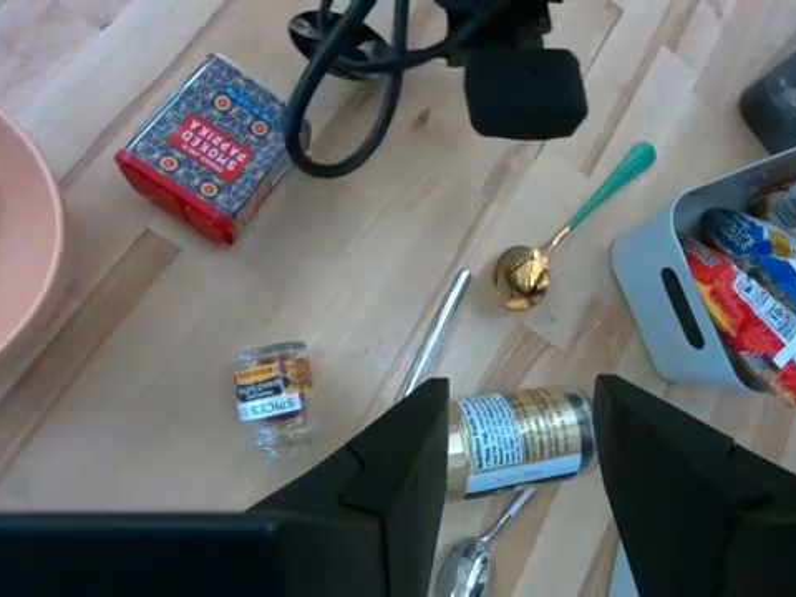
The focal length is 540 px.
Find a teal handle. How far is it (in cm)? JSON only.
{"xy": [639, 160], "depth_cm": 42.8}
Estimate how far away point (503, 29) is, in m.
0.28
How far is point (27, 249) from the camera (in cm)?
27.2
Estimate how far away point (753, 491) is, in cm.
6.1
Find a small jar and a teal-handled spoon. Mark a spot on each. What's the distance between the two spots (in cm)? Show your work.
Small jar: pixel (274, 367), depth ≈ 28.1 cm
Teal-handled spoon: pixel (521, 272), depth ≈ 35.1 cm
Gap across the image ≈ 14.6 cm
Depth gap = 35.1 - 28.1 = 7.0 cm
Total distance = √(gap across the image² + depth gap²) = √(14.6² + 7.0²) = 16.2 cm
